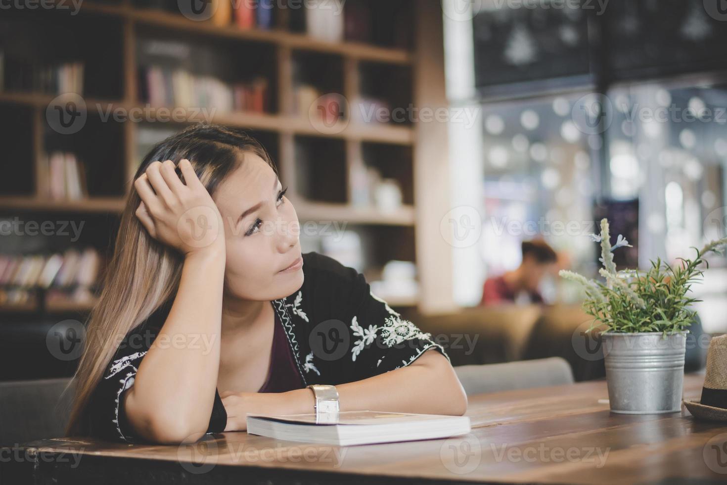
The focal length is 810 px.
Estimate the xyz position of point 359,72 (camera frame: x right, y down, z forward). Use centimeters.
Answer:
(-3, -124, 594)

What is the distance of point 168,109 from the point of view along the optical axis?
4.64m

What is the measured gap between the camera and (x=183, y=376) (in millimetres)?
1159

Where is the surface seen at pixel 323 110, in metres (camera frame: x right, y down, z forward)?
(-0.27, -0.87, 5.41)

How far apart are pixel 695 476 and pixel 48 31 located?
4563mm

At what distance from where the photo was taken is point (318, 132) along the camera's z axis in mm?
5258

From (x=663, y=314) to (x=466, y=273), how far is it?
17.3ft

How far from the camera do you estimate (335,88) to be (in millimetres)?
5496

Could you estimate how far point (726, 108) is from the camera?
5.55 m

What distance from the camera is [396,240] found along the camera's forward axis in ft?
19.3

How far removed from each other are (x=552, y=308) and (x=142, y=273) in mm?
2110

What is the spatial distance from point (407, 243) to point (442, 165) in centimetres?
62

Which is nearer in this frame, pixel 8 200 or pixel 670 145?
pixel 8 200

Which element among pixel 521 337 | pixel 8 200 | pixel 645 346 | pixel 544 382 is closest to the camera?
pixel 645 346

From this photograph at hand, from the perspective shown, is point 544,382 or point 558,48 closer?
point 544,382

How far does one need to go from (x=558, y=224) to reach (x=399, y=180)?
1.45 meters

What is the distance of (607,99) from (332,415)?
202 inches

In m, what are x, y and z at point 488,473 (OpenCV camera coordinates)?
(0.12, 0.22, 0.78)

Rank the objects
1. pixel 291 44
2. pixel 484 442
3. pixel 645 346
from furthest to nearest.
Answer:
pixel 291 44 > pixel 645 346 > pixel 484 442

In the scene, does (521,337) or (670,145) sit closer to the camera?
(521,337)

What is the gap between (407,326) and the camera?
1567 millimetres

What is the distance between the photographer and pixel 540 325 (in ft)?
10.1

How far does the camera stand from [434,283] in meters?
5.77
